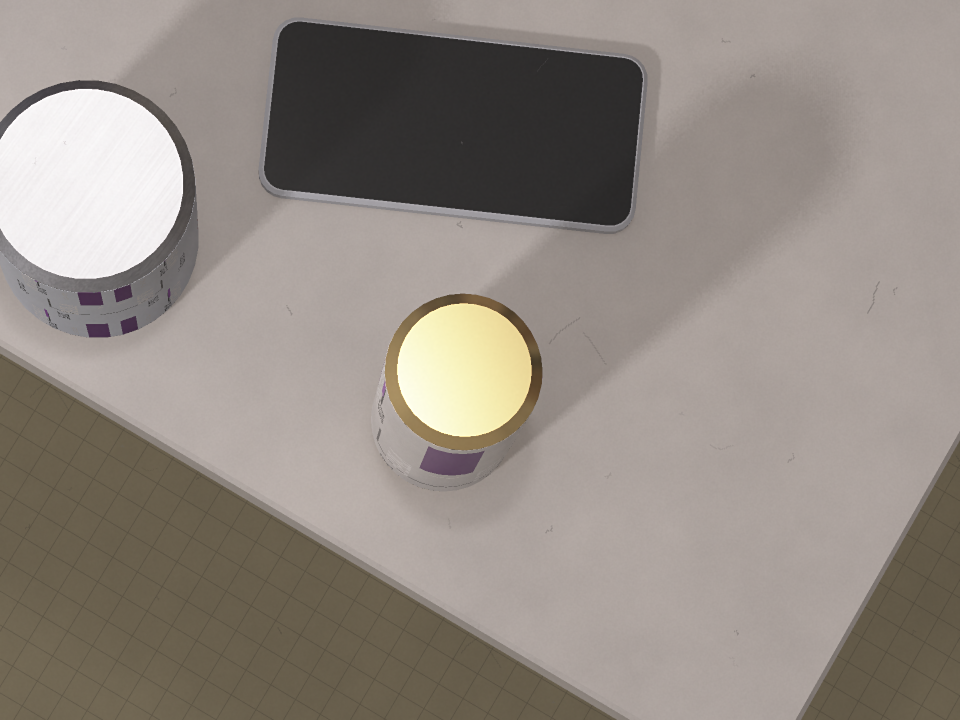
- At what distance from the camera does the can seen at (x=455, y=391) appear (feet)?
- The camera is 4.0 feet from the can seen at (x=455, y=391).
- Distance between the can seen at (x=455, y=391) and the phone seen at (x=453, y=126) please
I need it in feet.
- 0.6 feet
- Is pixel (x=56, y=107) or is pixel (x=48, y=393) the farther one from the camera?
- Pixel (x=48, y=393) is further away.
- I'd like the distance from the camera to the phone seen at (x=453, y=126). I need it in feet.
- The depth is 4.4 feet.
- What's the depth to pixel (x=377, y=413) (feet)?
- Approximately 4.2 feet.
